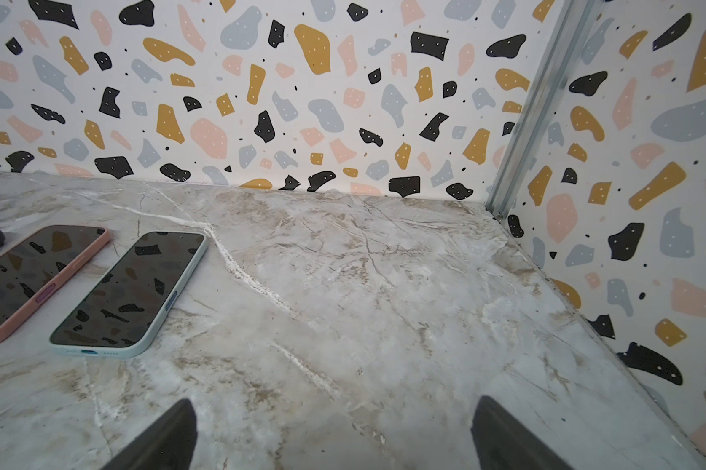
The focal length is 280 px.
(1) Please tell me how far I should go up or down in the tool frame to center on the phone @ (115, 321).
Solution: 6.6 cm down
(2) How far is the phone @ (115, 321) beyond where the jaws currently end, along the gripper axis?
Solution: ~12.3 cm
